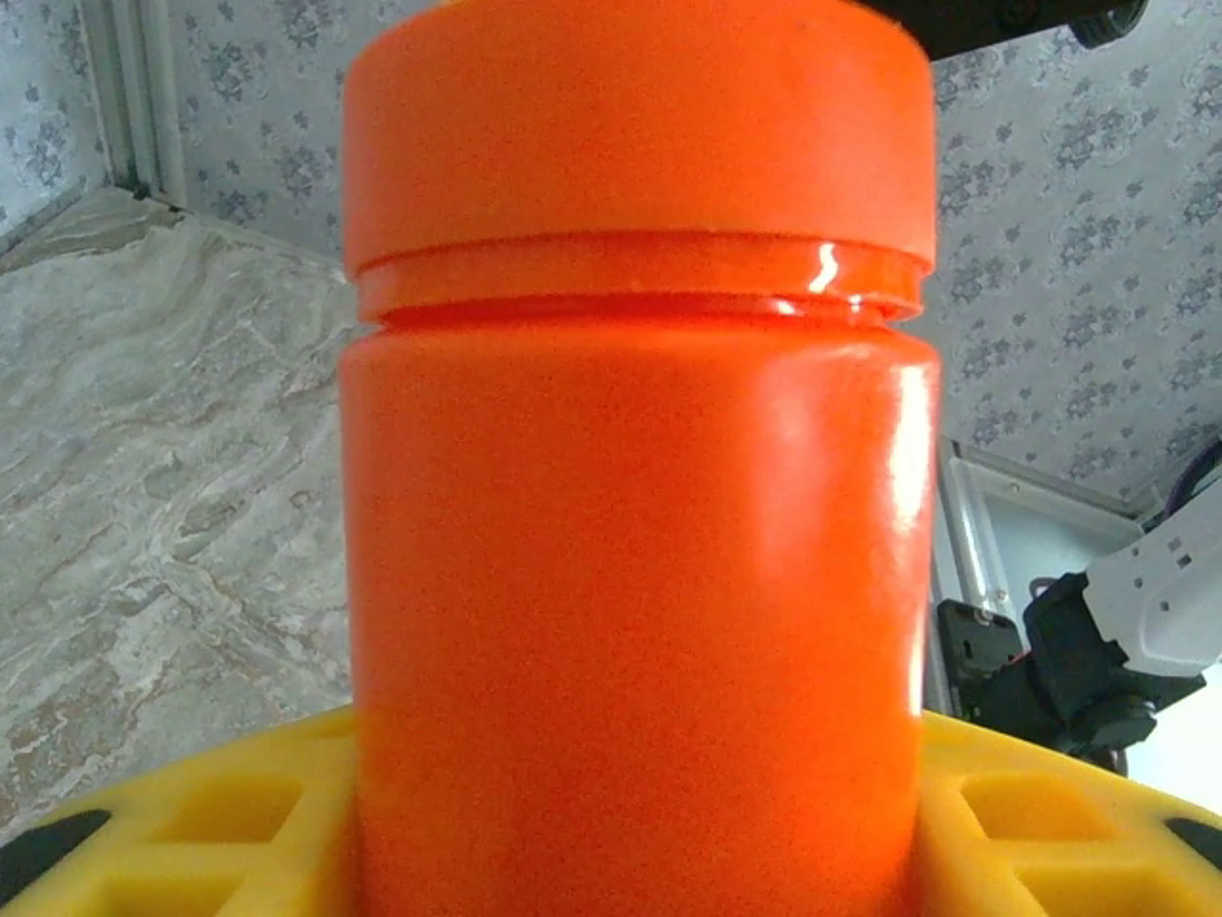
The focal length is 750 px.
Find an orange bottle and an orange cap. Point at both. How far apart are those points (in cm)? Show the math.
Orange bottle: pixel (638, 409), depth: about 4.6 cm
Orange cap: pixel (569, 134), depth: about 4.6 cm
Gap in the image plane: about 1.7 cm
Depth gap = 4.6 - 4.6 = 0.0 cm
Distance = sqrt(gap in the image plane^2 + depth gap^2) = sqrt(1.7^2 + 0.0^2) = 1.7 cm
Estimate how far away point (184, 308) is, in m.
0.55
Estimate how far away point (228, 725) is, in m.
0.38
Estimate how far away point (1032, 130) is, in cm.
55.2
